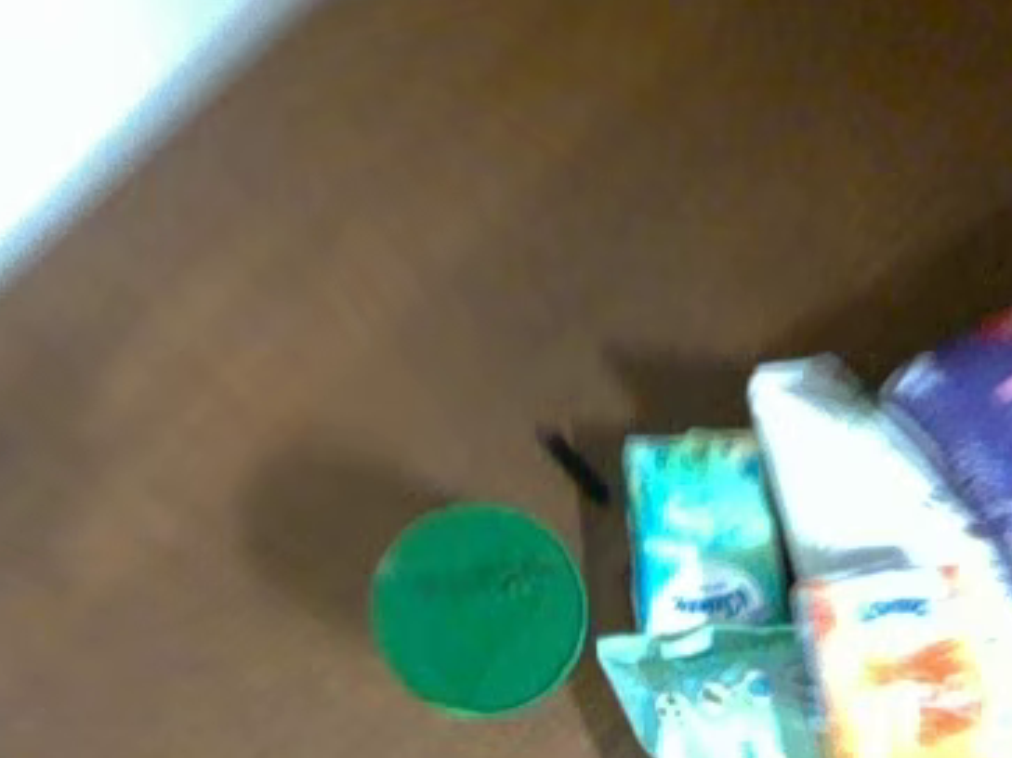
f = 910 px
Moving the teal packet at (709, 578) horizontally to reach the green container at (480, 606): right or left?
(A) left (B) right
A
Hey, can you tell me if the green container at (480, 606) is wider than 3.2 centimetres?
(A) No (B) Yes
B
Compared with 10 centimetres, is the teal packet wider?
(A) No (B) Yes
A
